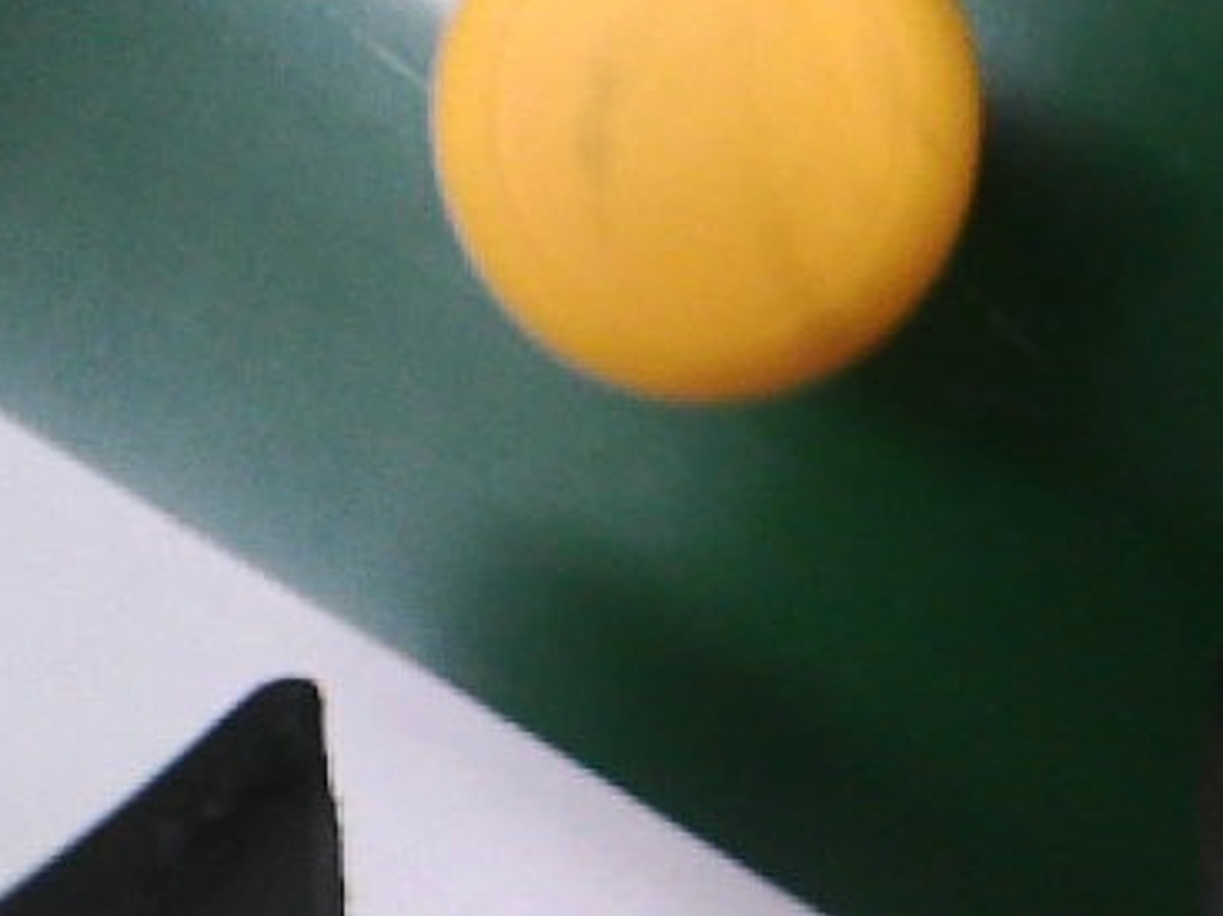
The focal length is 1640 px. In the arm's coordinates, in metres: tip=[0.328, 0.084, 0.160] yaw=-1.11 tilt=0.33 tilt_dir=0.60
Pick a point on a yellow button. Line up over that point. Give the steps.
Yellow button: pixel (710, 108)
Going straight down, the gripper lands at: (828, 600)
Offset right in the picture ≈ -0.005 m
Offset up in the picture ≈ 0.048 m
Picture right, in the arm's axes = (cos(yaw), sin(yaw)) = (cos(-1.11), sin(-1.11)) = (0.445, -0.896)
Picture up, in the arm's axes = (-sin(yaw), cos(yaw)) = (0.896, 0.445)
Move = offset right × picture right + offset up × picture up = -0.005 × (0.445, -0.896) + 0.048 × (0.896, 0.445) = (0.041, 0.026) m
Target = tip + move = (0.328, 0.084) + (0.041, 0.026) = (0.369, 0.110) m
Length of the move = √(0.041² + 0.026²) = 0.049 m
Lined up before moving (within 0.02 m)? 0.049 ≥ 0.02, so no
